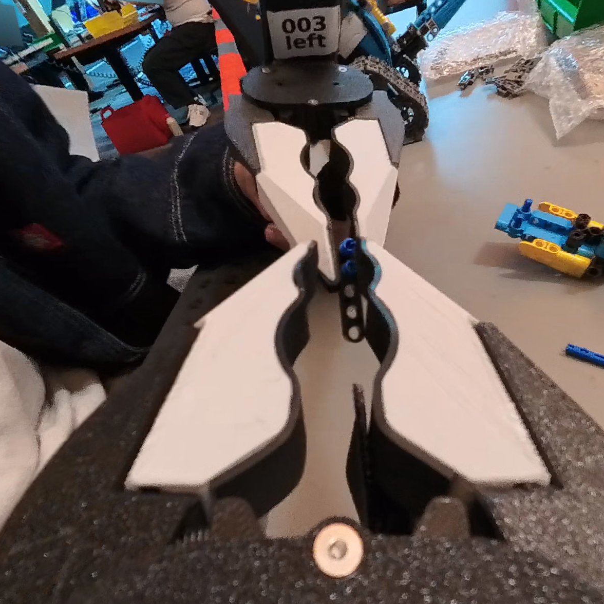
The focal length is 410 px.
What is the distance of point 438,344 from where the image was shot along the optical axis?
0.285 feet

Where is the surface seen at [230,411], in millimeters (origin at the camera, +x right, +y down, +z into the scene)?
(-12, 20, 77)

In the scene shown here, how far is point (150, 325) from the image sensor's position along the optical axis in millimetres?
401

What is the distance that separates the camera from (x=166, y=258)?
37.0 centimetres

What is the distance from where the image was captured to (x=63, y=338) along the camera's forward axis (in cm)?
33.8

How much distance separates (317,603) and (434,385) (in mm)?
42

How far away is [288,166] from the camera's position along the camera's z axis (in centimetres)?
18.5

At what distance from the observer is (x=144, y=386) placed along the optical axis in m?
0.083

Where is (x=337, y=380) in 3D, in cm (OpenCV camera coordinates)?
(2.2, 4.6, 24.5)

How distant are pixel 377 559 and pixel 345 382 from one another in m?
0.193

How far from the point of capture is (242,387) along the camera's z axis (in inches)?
3.20

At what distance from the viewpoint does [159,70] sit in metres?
2.895

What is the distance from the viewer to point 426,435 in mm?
69

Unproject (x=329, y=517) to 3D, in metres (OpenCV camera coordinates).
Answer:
(0.014, 0.099, 0.194)
